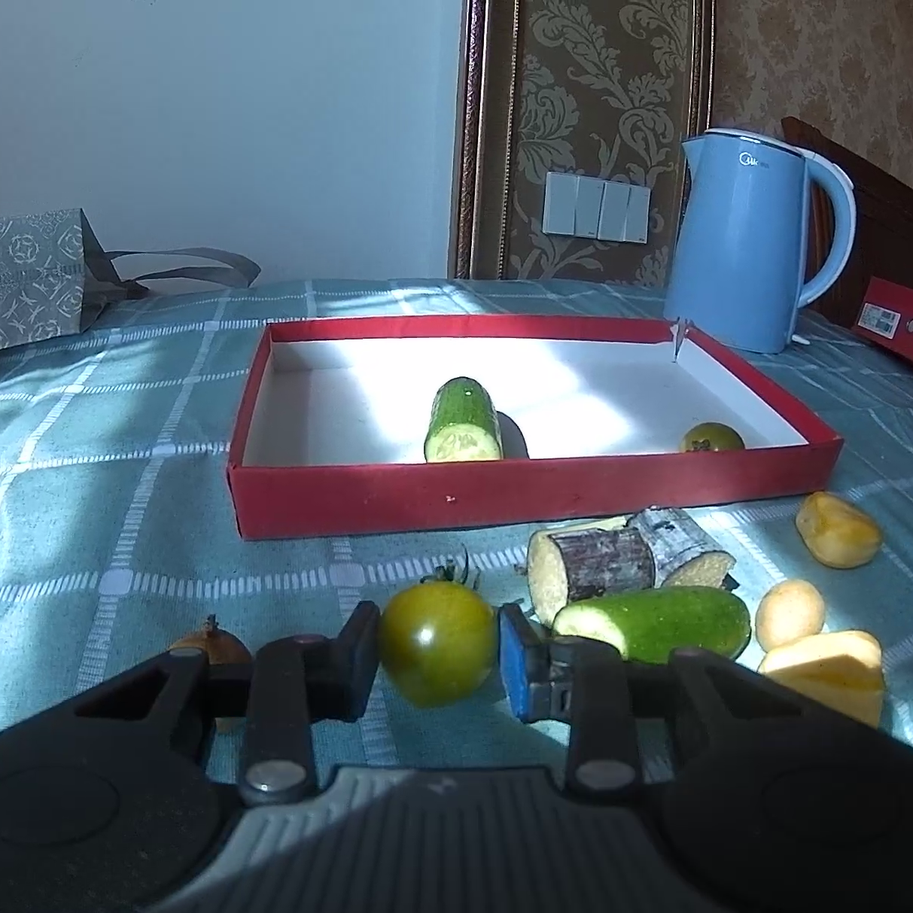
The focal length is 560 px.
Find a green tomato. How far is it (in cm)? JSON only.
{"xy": [435, 642], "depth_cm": 13.3}
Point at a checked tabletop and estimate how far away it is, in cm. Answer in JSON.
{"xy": [83, 543], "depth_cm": 19.9}
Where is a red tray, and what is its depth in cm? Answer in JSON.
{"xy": [535, 494], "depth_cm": 22.5}
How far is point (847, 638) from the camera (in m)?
0.143
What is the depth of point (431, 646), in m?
0.133
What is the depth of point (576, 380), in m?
0.370
